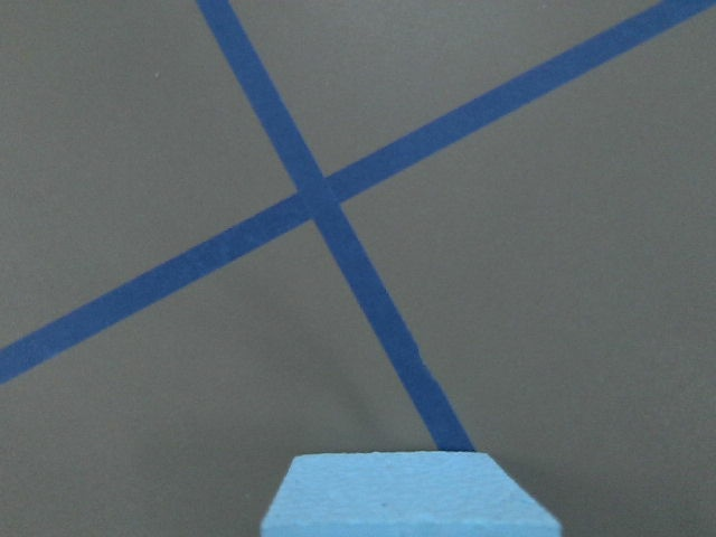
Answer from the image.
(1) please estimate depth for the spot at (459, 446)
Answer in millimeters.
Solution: 169
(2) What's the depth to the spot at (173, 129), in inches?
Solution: 7.0
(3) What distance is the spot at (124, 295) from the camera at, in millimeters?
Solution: 171
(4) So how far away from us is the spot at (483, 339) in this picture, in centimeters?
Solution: 17.3
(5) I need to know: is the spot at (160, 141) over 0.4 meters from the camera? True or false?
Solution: false
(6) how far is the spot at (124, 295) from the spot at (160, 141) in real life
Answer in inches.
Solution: 2.1
